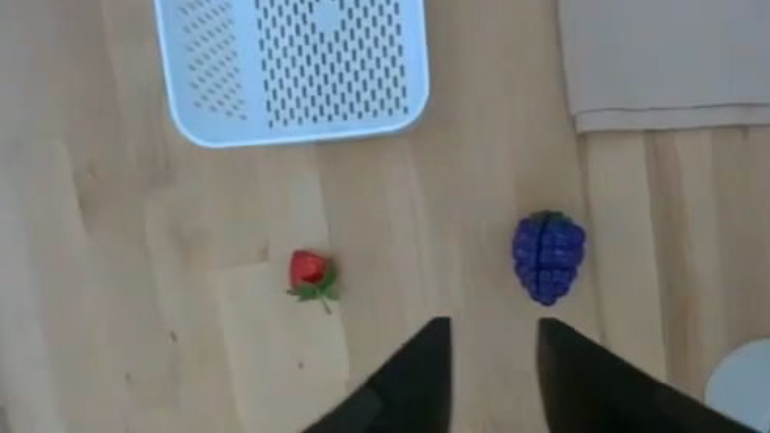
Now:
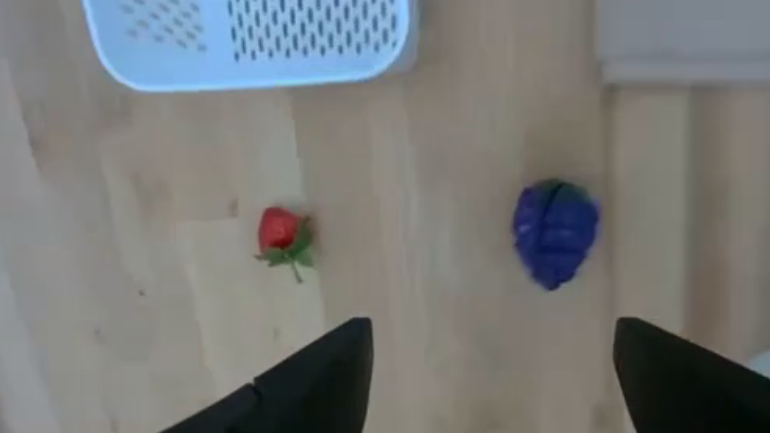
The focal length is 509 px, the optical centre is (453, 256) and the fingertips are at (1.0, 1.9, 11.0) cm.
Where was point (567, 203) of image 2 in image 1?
[558, 228]
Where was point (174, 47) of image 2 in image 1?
[224, 116]
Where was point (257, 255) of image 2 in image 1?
[288, 290]
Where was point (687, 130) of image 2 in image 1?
[648, 167]
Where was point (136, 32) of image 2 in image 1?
[199, 103]
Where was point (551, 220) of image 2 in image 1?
[546, 243]
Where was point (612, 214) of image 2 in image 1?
[594, 238]
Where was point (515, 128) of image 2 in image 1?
[508, 172]
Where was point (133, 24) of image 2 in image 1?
[198, 97]
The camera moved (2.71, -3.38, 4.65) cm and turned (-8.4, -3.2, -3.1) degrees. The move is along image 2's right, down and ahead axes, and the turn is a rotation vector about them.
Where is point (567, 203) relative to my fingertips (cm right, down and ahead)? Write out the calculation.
Same point in image 1: (558, 228)
Lens distortion: small
Corrected for the turn = (558, 228) rotated by (8.4, 3.2, 3.1) degrees = (594, 158)
Shift in y = 158 - 203 = -45 px
Pixels from centre = 158 - 256 = -98 px
Depth = (focal length * move down - pixels from centre * move ahead) / shift = (509 * (-3.38) - (-98) * 4.65) / (-45) = (-1720.42 - (-455.7)) / (-45) = -1264.72 / (-45) = 28.1 cm
Right of the camera = (x - centre x) * depth / focal length = (567 - 453) * 28.1 / 509 = 6.3 cm
Down from the camera = (y - centre y) * depth / focal length = (203 - 256) * 28.1 / 509 = -2.9 cm
From the fingertips = (right, down, depth) - fingertips = (6.3, -2.9, 28.1) - (1.0, 1.9, 11.0) = (5.3, -4.8, 17.1) cm
Between the fingers? no
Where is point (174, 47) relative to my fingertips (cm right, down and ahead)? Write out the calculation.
Same point in image 1: (224, 116)
Lens distortion: small
Corrected for the turn = (224, 116) rotated by (8.4, 3.2, 3.1) degrees = (256, 24)
Shift in x = 256 - 174 = 82 px
Pixels from centre = 256 - 453 = -197 px
Depth = (focal length * move right - pixels from centre * move ahead) / shift = (509 * 2.71 - (-197) * 4.65) / 82 = (1379.39 - (-916.05)) / 82 = 2295.44 / 82 = 28.0 cm
Right of the camera ~ -15.5 cm
Down from the camera ~ -11.7 cm
From the fingertips = (right, down, depth) - fingertips = (-15.5, -11.7, 28.0) - (1.0, 1.9, 11.0) = (-16.5, -13.6, 17.0) cm
Between the fingers? no
